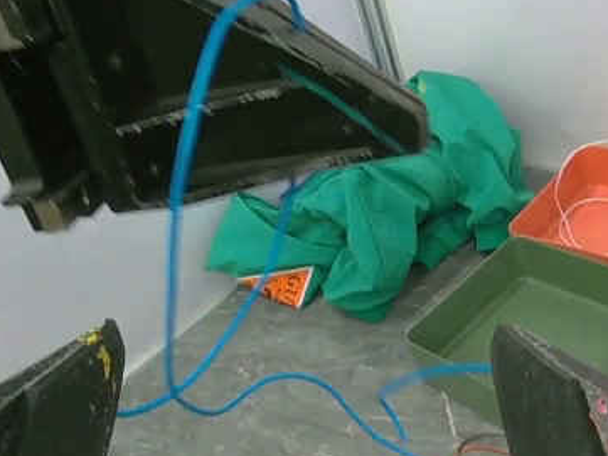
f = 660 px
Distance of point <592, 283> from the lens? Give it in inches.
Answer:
25.7 in
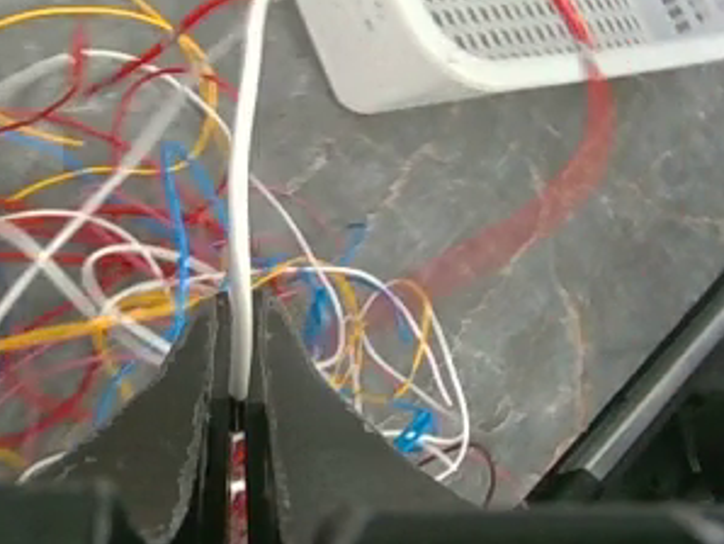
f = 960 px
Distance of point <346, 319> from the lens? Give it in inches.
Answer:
16.8 in
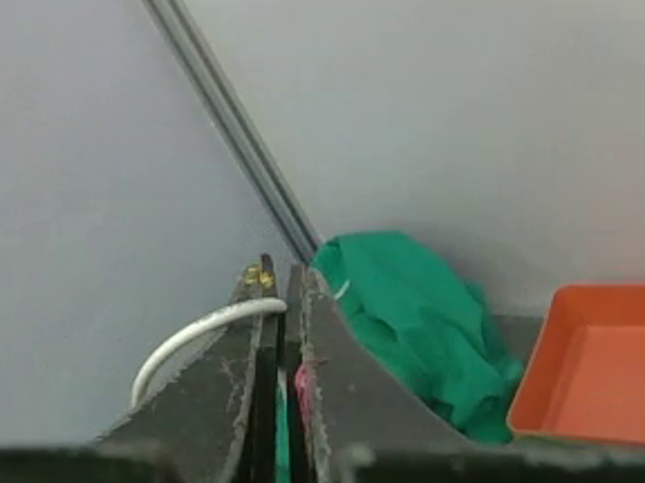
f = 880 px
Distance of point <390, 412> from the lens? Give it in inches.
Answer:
3.4 in
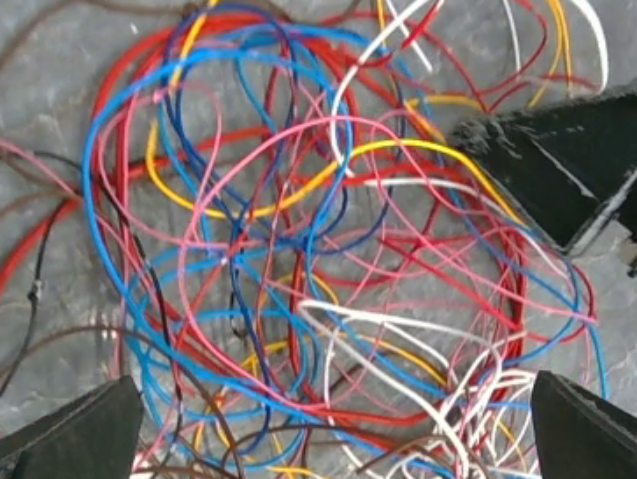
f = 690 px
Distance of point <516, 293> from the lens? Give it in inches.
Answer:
13.8 in
